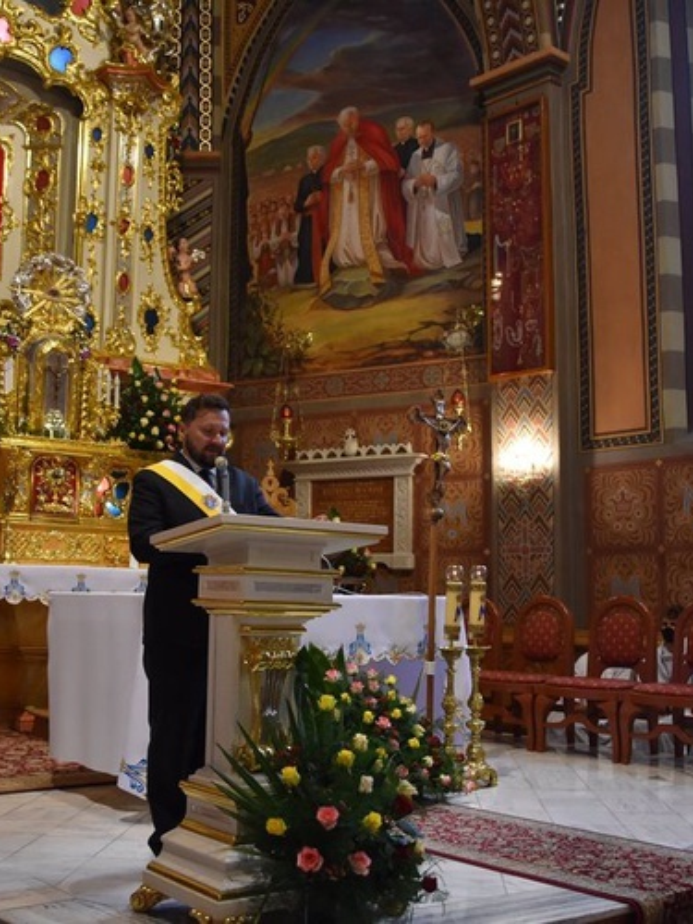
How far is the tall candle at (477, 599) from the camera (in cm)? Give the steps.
Edge pixels: (478, 564), (475, 632)
Actual size parallel to the image plane ≈ 37.4 cm
Size in the image = sqrt((478 - 475)^2 + (632 - 564)^2) = 68 px
Focal length ≈ 1110 px
Depth = focal length * actual size / size in the image = 1110 * 37.4 / 68 = 610.5 cm
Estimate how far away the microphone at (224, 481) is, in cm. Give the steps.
Edge pixels: (221, 455), (226, 514)
Actual size parallel to the image plane ≈ 20.8 cm
Size in the image = sqrt((226 - 221)^2 + (514 - 455)^2) = 59 px
Depth = focal length * actual size / size in the image = 1110 * 20.8 / 59 = 391.3 cm
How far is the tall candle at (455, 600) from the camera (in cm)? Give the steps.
Edge pixels: (456, 564), (453, 627)
Actual size parallel to the image plane ≈ 33.8 cm
Size in the image = sqrt((456 - 453)^2 + (627 - 564)^2) = 63 px
Depth = focal length * actual size / size in the image = 1110 * 33.8 / 63 = 595.5 cm
